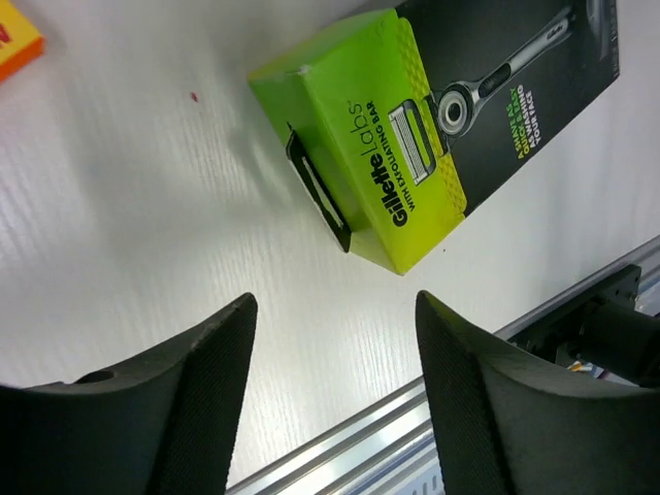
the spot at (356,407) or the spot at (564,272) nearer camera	spot at (356,407)
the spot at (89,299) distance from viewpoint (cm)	16.4
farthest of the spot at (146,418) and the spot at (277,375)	spot at (277,375)
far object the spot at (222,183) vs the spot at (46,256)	spot at (222,183)
